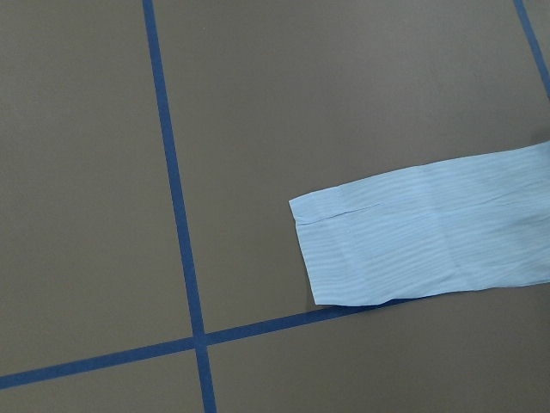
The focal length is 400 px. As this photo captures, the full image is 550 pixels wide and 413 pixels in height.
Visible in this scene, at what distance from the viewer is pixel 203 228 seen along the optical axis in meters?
0.360

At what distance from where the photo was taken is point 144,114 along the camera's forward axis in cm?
37.7

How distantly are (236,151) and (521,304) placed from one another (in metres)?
0.301

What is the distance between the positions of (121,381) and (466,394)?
296mm

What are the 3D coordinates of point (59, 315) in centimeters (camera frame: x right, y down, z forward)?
(-18.1, 8.9, 33.5)

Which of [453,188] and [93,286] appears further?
[453,188]

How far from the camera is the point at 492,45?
0.426 meters

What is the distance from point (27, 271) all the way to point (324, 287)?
25.5 cm

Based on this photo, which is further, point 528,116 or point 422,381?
point 528,116

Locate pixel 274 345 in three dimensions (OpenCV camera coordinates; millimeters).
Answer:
(-1, 118, 345)

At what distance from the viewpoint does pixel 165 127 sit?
0.376 meters

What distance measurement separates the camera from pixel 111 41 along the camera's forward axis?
0.389 metres

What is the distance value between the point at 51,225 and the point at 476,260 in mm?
385

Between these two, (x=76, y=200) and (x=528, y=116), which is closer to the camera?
(x=76, y=200)

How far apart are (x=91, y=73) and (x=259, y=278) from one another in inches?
9.88

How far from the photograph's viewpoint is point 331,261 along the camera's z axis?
36.2cm

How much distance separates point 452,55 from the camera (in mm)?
419

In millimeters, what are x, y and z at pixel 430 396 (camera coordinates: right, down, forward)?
(135, 163, 347)

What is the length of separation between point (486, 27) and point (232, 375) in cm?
43.9

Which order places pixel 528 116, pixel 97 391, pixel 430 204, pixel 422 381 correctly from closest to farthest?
pixel 97 391, pixel 422 381, pixel 430 204, pixel 528 116

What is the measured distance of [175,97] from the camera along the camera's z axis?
0.383m

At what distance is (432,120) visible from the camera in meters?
0.402

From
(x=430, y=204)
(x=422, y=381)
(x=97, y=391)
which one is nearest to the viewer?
(x=97, y=391)
